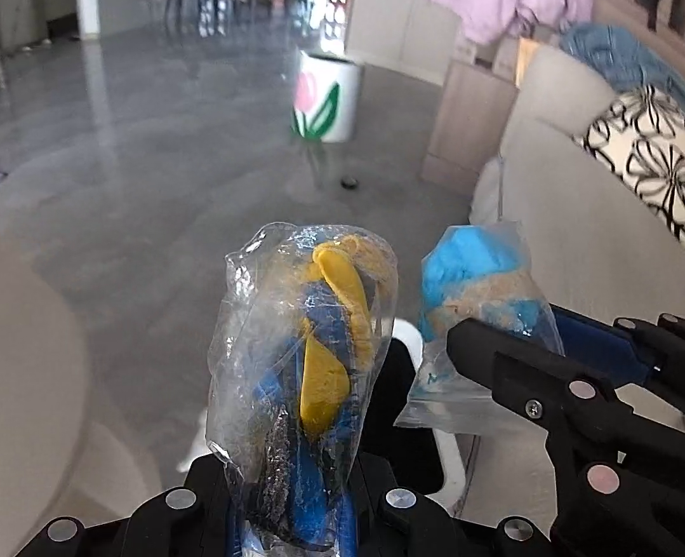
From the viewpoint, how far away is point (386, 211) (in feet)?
3.503

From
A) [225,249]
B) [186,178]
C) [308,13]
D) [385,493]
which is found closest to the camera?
[385,493]

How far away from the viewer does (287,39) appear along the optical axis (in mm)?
2665

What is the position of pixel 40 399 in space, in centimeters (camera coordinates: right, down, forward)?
(-16.3, 6.1, 15.7)

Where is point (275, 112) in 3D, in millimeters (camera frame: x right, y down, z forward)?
(-245, -672, 1455)

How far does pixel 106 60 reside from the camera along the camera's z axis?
78.02 inches

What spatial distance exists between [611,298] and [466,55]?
2.888 feet

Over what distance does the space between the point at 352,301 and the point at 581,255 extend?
41.1cm

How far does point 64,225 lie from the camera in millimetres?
821

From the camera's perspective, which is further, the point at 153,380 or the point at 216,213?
the point at 216,213

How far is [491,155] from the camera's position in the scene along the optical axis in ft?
3.633

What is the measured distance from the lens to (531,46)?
2.666ft

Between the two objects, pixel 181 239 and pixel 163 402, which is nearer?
pixel 163 402

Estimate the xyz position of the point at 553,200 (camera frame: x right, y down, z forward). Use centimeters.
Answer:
(31.6, -12.4, 51.4)

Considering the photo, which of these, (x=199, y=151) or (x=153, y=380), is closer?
(x=153, y=380)

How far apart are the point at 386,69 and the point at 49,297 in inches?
100.17

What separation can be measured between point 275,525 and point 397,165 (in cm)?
130.0

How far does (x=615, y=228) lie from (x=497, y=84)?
698 millimetres

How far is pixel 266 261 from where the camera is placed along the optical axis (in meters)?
0.122

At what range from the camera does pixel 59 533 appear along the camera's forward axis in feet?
0.164

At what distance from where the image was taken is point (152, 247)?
816mm

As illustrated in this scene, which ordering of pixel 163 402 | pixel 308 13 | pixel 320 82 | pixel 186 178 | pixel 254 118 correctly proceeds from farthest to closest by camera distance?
pixel 308 13, pixel 254 118, pixel 320 82, pixel 186 178, pixel 163 402

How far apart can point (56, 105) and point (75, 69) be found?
0.755 metres
